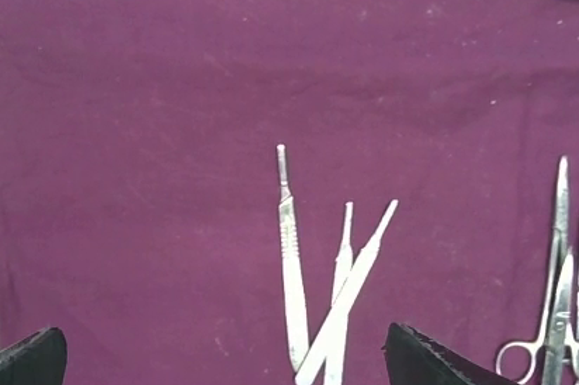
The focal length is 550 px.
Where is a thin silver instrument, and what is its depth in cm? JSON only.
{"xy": [293, 278], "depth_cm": 32.2}
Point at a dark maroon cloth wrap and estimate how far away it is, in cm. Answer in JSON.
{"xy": [158, 41], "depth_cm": 29.9}
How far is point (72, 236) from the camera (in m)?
0.313
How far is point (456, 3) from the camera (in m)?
0.304
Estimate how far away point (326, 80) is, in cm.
30.7
